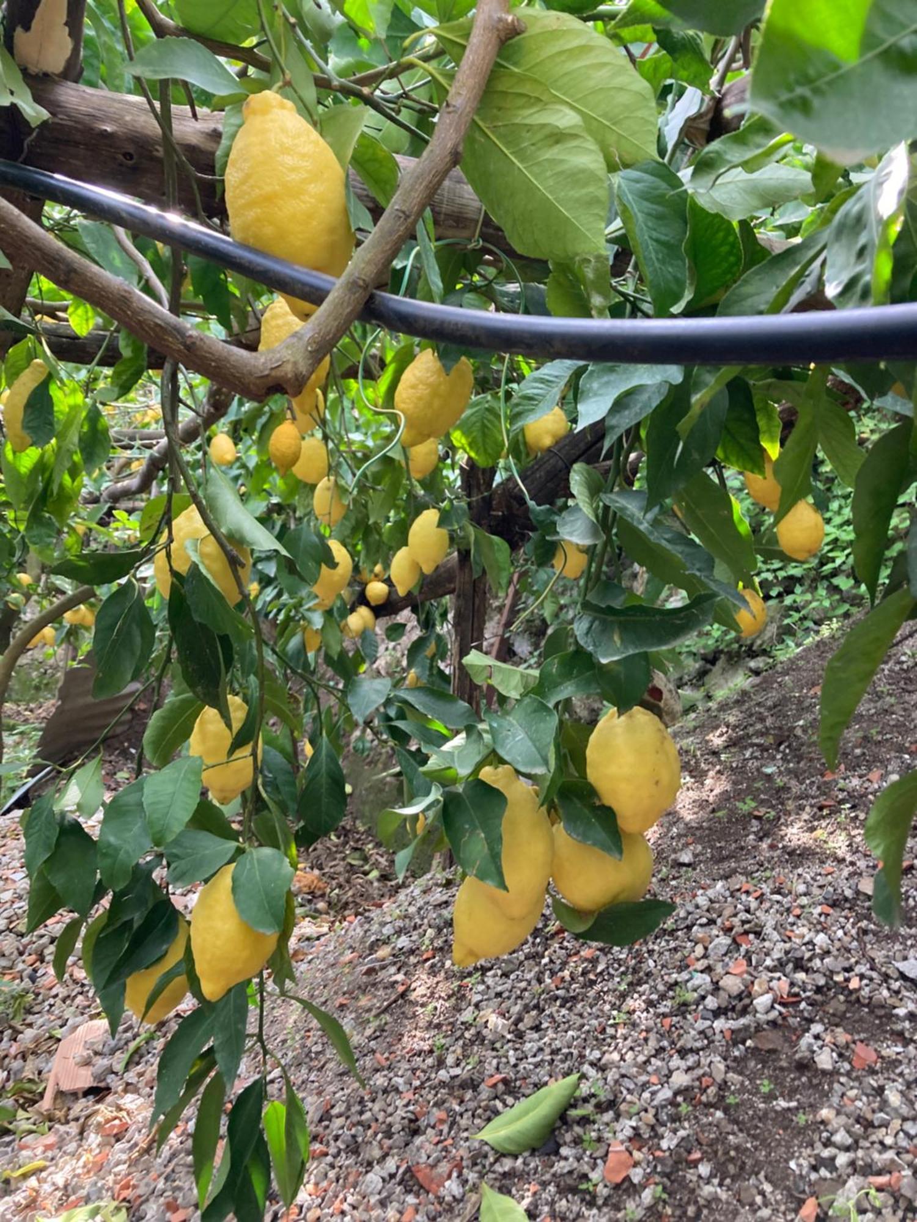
Q: gripper aperture needed for the lemon at pixel column 286, row 189?
(A) 0.213 m
(B) 0.033 m
(C) 0.061 m
(D) 0.114 m
A: C
Q: Okay, and how long is the lemon at pixel column 286, row 189?
(A) 0.227 m
(B) 0.111 m
(C) 0.055 m
A: B
Q: Work out how far the green leaf at pixel column 577, row 79 is from the camera's viewpoint.
(A) 0.983 m
(B) 0.590 m
A: B
